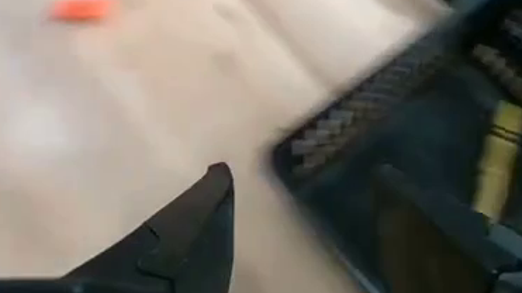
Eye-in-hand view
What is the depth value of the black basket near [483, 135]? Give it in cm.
Approximately 23.8 cm.
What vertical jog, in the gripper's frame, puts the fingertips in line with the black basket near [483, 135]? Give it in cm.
Down 4.3 cm.
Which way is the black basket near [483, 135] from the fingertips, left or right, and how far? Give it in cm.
Right 10.3 cm.
